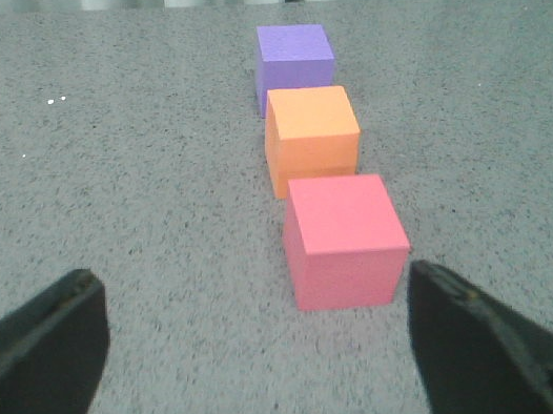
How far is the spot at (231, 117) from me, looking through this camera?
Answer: 46.5 centimetres
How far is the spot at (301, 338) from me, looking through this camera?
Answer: 31.7 centimetres
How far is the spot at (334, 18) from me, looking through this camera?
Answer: 60.2 centimetres
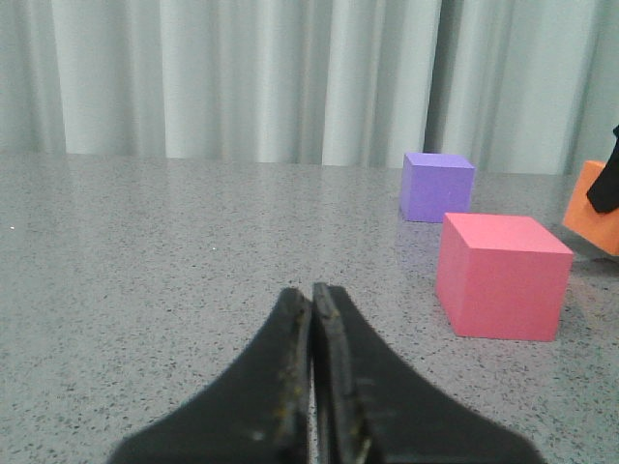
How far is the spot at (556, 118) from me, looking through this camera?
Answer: 68.3 centimetres
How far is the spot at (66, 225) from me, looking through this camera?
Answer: 44.0 centimetres
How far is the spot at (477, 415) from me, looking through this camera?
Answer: 6.6 centimetres
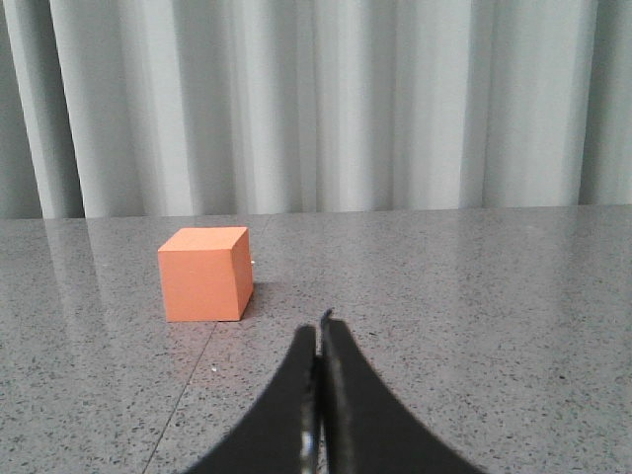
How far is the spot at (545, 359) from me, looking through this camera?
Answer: 32.4 centimetres
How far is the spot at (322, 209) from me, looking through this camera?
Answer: 72.9 centimetres
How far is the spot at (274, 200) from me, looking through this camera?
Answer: 71.1 centimetres
